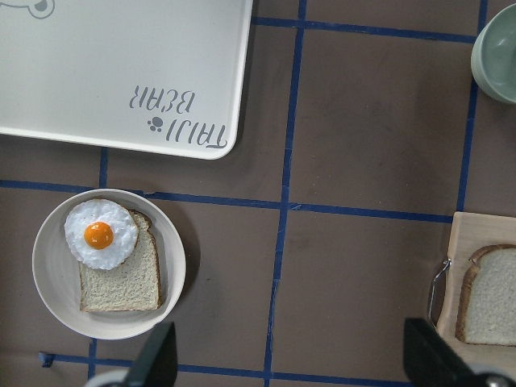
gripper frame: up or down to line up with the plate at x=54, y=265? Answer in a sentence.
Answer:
In the gripper frame, the vertical direction toward the plate at x=54, y=265 is down.
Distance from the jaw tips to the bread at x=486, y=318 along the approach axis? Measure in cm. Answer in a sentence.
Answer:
The approach depth from the fingertips to the bread at x=486, y=318 is about 31.6 cm.
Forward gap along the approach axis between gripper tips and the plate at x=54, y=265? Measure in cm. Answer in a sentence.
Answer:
Only counting the approach direction, the plate at x=54, y=265 is forward of the fingertip plane by 33.4 cm.
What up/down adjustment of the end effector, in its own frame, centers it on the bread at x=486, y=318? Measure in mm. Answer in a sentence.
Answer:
The up/down move of the end effector in its own frame that lines it up with the bread at x=486, y=318 is 136 mm down.
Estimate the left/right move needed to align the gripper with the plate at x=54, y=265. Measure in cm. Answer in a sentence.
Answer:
To be in line with the plate at x=54, y=265, the fingertips should slide 28.8 cm to the left.
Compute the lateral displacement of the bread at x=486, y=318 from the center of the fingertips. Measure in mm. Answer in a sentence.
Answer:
The left-right offset of the bread at x=486, y=318 with respect to the end effector is 285 mm to the right.
